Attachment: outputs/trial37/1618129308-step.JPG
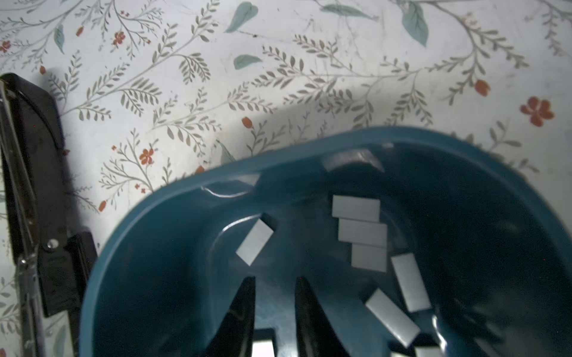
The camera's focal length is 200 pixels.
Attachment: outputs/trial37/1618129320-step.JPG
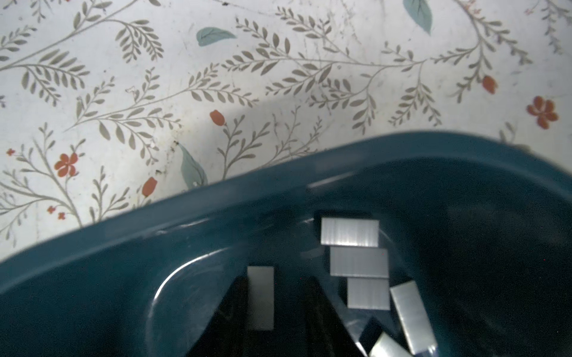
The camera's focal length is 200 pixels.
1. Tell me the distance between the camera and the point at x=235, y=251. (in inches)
It's about 4 inches away.
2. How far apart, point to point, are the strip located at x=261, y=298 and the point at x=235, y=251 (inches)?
It's about 1 inch.
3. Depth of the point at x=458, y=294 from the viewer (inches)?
Somewhere near 3 inches.
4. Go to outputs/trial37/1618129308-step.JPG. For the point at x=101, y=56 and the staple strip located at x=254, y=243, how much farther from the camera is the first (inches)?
I'd say 2 inches.
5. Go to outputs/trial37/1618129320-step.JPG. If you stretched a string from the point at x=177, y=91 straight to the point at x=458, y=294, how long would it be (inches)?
It comes to 7 inches.
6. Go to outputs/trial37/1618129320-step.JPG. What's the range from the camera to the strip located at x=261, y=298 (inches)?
About 4 inches from the camera.
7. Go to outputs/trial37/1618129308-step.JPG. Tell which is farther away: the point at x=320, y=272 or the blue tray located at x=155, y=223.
The point at x=320, y=272 is the more distant one.
